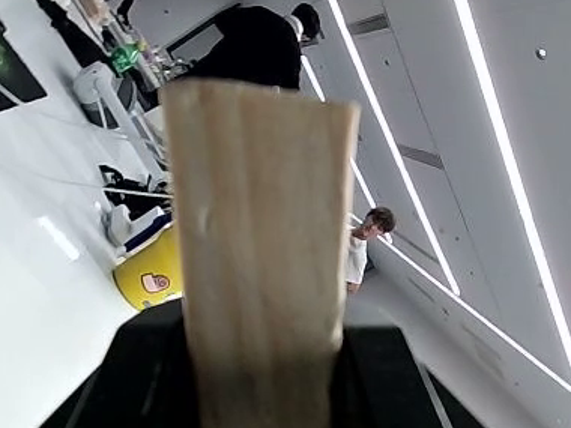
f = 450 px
Q1. i need the depth for the bar located at x=262, y=259
Answer in a sentence.
A1. Looking through the camera, the bar located at x=262, y=259 is about 2.6 inches away.

Q2. What's the z-distance of point x=377, y=371 from the camera? Answer in a sentence.
A2. Point x=377, y=371 appears at a camera distance of 2.6 inches.

Q3. Is point x=170, y=87 or is point x=104, y=159 the farther one from the camera? Answer in a sentence.
A3. Looking at point x=170, y=87 and point x=104, y=159, the one further back is point x=104, y=159.

Q4. Depth to point x=211, y=305, please. Answer in a sentence.
A4. Seen from the camera, point x=211, y=305 lies at a depth of 2.7 inches.

Q5. What distance is point x=232, y=395 from the camera at? Answer in a sentence.
A5. The camera sees point x=232, y=395 at a depth of 2.8 inches.

